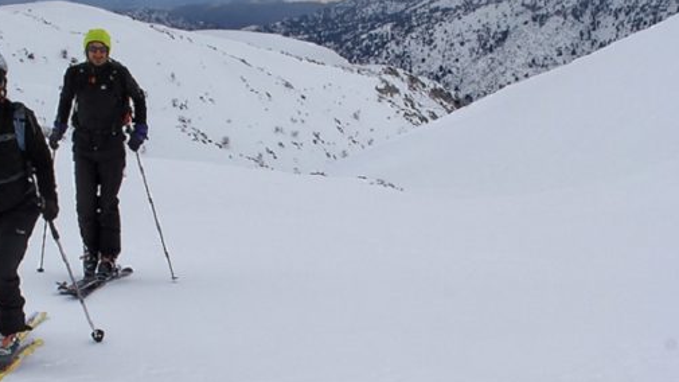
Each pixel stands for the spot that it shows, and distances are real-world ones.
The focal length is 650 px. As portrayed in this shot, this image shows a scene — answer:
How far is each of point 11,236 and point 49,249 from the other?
555cm

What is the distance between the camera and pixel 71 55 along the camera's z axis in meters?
42.7

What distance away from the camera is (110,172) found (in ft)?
26.3

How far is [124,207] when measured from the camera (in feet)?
45.0

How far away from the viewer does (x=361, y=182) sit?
890 inches

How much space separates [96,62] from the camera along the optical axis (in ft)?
25.0

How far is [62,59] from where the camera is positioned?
137 ft

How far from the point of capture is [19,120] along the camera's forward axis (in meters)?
5.12

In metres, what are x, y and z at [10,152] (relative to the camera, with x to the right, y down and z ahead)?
(-2.68, -0.31, 5.18)

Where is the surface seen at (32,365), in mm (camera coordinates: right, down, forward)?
(-2705, 1537, 5628)

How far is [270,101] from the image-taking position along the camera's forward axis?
50.4m

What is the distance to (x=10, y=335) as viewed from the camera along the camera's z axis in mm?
5378

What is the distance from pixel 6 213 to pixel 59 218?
7.32 metres

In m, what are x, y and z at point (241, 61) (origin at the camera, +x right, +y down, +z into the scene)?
(-8.99, -11.89, 59.49)
